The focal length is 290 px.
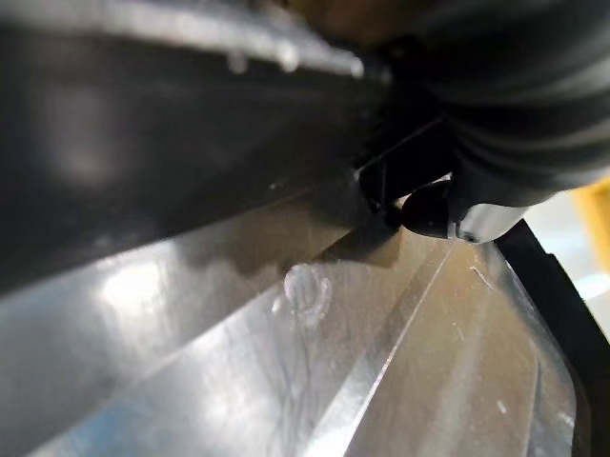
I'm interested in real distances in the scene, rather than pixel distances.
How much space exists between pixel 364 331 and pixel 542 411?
11.2cm

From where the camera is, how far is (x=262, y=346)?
0.223 ft

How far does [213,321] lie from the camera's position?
64mm

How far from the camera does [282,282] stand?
7.7cm

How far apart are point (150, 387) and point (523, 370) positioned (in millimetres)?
158

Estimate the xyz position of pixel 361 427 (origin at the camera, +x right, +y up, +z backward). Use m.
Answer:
(0.012, -0.049, -0.076)

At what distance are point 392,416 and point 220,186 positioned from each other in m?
0.078

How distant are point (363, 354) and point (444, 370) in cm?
3.9

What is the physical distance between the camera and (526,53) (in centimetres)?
3.8

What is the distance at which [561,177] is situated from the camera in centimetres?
5.1

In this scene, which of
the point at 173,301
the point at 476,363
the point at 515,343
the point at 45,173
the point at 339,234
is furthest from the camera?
the point at 515,343

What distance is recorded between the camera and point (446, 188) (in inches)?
3.23

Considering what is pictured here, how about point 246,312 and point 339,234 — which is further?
point 339,234

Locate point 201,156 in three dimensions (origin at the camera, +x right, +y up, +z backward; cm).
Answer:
(-1.9, 1.4, -4.8)

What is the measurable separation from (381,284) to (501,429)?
7.6 cm

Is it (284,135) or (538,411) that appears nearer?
(284,135)

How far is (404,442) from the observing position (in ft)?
0.268

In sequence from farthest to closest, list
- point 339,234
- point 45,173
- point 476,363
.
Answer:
point 476,363
point 339,234
point 45,173

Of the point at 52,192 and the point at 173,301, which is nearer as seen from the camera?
the point at 52,192

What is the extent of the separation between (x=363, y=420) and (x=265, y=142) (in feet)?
0.241

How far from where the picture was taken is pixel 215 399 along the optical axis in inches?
2.32

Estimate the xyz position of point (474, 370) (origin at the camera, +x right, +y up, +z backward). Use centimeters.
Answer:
(6.2, -5.1, -11.2)

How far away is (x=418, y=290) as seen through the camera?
0.109 metres
